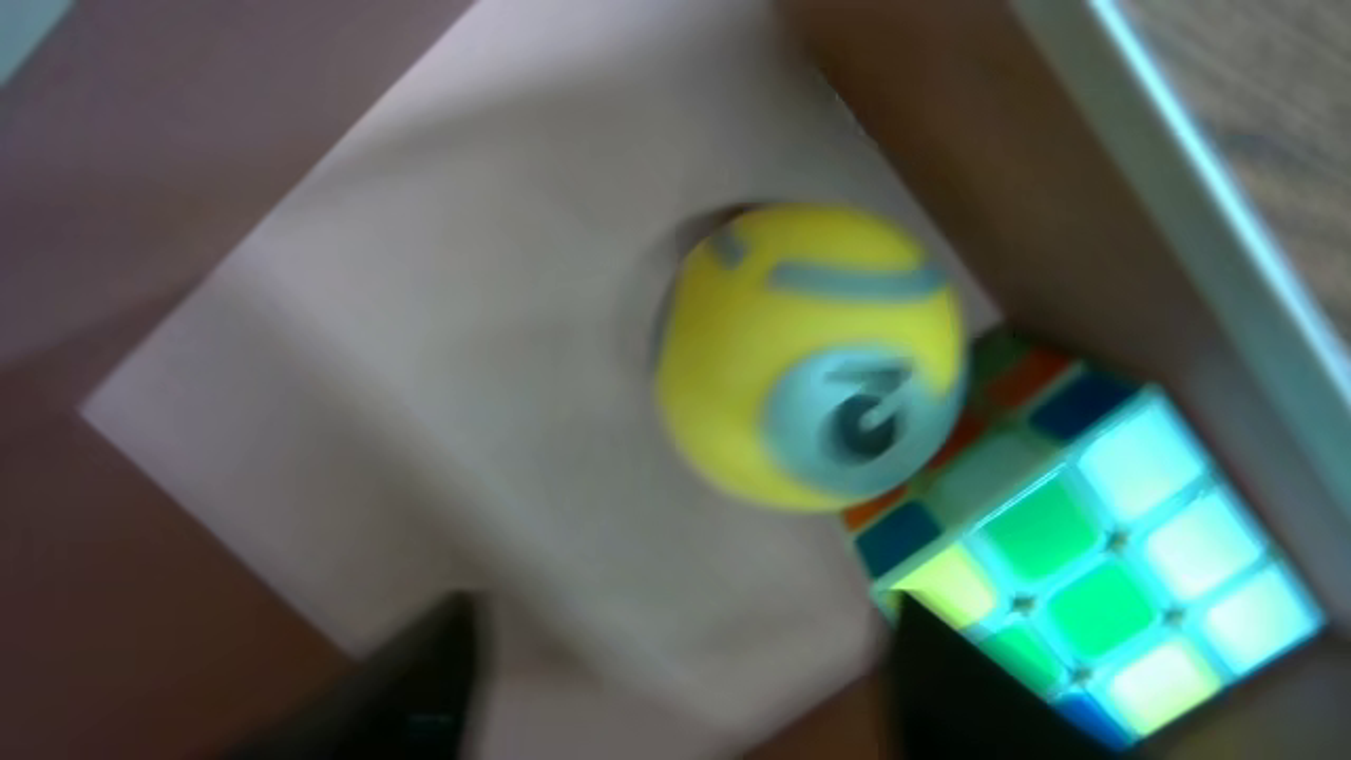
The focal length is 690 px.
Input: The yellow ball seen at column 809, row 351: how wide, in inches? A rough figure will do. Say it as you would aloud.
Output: Two inches.
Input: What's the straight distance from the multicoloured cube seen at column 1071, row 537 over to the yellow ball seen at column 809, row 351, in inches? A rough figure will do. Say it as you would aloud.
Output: Two inches.
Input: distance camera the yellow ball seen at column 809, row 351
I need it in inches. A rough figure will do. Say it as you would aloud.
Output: Four inches.
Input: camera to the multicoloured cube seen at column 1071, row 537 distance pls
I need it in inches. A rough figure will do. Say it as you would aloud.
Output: Four inches.
